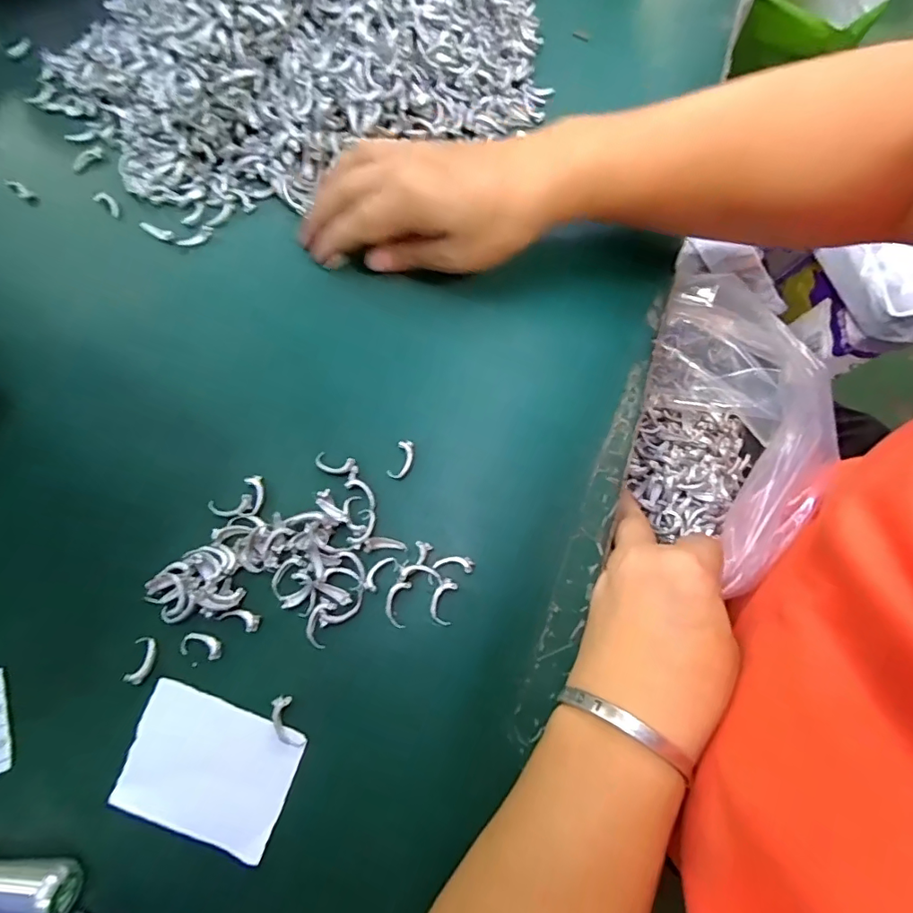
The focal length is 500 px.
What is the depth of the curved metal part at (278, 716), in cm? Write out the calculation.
Opposite edges: (281, 695), (297, 748)
Real size ≈ 2.6 cm
Size in pixels = √((297 − 281)² + (748 − 695)²) = 55 px
Distance from the camera = focal length × real size / size in pixels = 500 × 2.6 / 55 = 23.6 cm
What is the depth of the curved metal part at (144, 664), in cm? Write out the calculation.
Opposite edges: (151, 637), (133, 686)
Real size ≈ 2.5 cm
Size in pixels = √((151 − 133)² + (686 − 637)²) = 52 px
Distance from the camera = focal length × real size / size in pixels = 500 × 2.5 / 52 = 24.0 cm
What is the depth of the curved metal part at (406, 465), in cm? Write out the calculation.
Opposite edges: (410, 440), (394, 479)
Real size ≈ 2.3 cm
Size in pixels = √((410 − 394)² + (479 − 440)²) = 42 px
Distance from the camera = focal length × real size / size in pixels = 500 × 2.3 / 42 = 27.4 cm
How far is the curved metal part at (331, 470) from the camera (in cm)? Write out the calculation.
Opposite edges: (315, 460), (356, 467)
Real size ≈ 2.2 cm
Size in pixels = √((356 − 315)² + (467 − 460)²) = 42 px
Distance from the camera = focal length × real size / size in pixels = 500 × 2.2 / 42 = 26.2 cm
